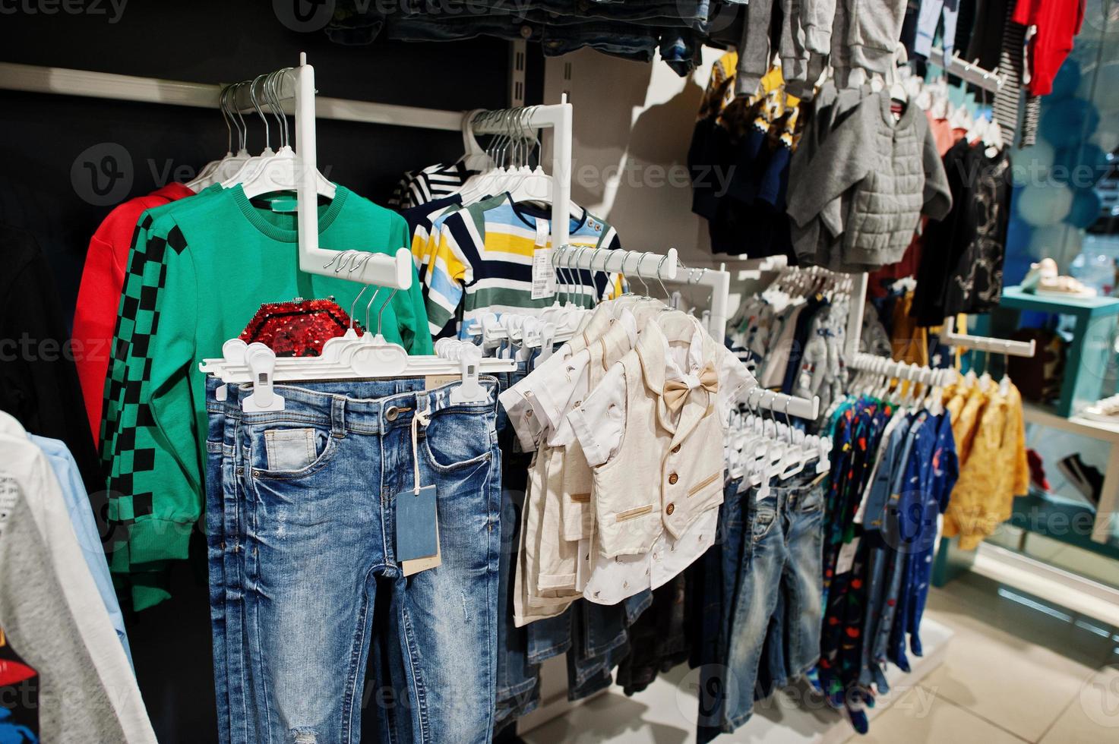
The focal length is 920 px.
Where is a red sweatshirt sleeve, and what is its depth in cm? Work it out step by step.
Position in the image: (108, 293)
Edges: (94, 441), (137, 197)
Size in pixels = √((137 - 94)² + (441 - 197)²) = 248 px
True size ≈ 27.4 cm
Distance = focal length × true size / size in pixels = 920 × 27.4 / 248 = 101.6 cm
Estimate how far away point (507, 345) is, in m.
1.110
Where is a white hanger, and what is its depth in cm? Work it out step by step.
Position in the image: (282, 159)
Edges: (270, 73), (284, 190)
Size in pixels = √((284 - 270)² + (190 - 73)²) = 118 px
True size ≈ 13.8 cm
Distance = focal length × true size / size in pixels = 920 × 13.8 / 118 = 107.6 cm
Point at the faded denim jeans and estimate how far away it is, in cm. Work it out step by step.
Position in the image: (352, 563)
Edges: (352, 741), (355, 385)
Size in pixels = √((355 - 352)² + (741 - 385)²) = 356 px
True size ≈ 36.5 cm
Distance = focal length × true size / size in pixels = 920 × 36.5 / 356 = 94.3 cm
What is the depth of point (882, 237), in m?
1.568
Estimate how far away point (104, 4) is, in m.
1.108
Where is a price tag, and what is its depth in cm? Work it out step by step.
Position in the image: (543, 264)
Edges: (542, 219), (543, 297)
Size in pixels = √((543 - 542)² + (297 - 219)²) = 78 px
True size ≈ 10.7 cm
Distance = focal length × true size / size in pixels = 920 × 10.7 / 78 = 126.2 cm
